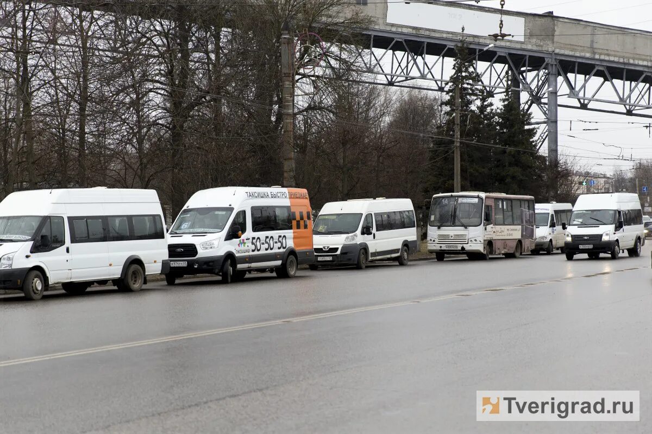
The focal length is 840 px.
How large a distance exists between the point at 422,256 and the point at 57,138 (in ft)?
61.4

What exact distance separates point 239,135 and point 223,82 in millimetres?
2369

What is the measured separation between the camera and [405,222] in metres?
32.5

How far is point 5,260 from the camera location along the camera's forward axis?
54.6 feet

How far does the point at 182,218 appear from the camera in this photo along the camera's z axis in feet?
74.5

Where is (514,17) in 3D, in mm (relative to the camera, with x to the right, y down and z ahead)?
(12375, -13125, 55156)

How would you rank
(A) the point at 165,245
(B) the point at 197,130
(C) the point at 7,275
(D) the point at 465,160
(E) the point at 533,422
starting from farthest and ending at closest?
(D) the point at 465,160
(B) the point at 197,130
(A) the point at 165,245
(C) the point at 7,275
(E) the point at 533,422

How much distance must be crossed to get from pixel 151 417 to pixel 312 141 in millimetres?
29958

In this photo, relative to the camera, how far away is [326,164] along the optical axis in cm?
3775

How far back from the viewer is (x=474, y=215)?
3538cm

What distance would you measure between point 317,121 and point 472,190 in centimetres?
2640

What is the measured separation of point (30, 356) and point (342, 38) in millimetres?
29206

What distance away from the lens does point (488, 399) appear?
6988mm

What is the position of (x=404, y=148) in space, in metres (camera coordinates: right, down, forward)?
(4.78, -4.15, 51.12)

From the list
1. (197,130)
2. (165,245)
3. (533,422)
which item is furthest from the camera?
(197,130)

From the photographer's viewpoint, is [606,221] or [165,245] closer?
[165,245]

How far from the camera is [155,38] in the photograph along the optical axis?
30844 millimetres

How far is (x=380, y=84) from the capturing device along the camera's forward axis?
45781 mm

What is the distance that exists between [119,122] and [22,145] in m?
3.65

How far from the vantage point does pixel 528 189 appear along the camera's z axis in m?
61.2

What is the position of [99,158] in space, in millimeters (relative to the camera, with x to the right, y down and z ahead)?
(-7362, -1900, 27297)

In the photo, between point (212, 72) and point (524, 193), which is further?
point (524, 193)
